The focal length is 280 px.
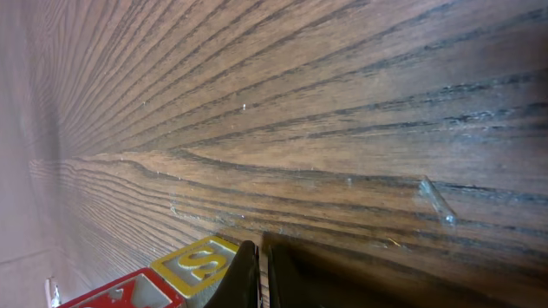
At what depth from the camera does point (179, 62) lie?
0.399 feet

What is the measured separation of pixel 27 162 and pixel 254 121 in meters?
0.786

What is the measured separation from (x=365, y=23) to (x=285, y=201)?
5.6 centimetres

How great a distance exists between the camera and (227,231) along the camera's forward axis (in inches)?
4.63

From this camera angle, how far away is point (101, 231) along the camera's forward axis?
0.271m

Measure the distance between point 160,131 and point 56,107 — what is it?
0.859 ft

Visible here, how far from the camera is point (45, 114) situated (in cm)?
38.3

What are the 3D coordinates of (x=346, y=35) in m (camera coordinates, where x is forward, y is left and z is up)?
(0.068, -0.018, 0.029)

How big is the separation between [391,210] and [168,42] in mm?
114

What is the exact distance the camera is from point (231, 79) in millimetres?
100

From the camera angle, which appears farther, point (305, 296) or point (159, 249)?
point (159, 249)

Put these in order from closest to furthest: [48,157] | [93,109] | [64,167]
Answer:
[93,109], [64,167], [48,157]

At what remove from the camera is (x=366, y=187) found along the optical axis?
0.071 meters

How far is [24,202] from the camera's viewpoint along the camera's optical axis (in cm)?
64.6

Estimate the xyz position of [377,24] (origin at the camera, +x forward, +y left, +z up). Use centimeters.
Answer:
(6.3, -2.3, 2.9)

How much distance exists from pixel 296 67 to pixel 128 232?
0.639 feet

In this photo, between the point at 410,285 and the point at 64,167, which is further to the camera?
the point at 64,167

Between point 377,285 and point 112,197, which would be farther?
point 112,197

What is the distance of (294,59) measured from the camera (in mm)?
80

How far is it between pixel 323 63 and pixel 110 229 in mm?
251

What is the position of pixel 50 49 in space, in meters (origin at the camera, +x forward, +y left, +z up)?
(0.290, 0.235, 0.109)

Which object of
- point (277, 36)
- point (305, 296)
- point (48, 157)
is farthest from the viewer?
point (48, 157)

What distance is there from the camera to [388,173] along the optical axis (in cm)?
6.7
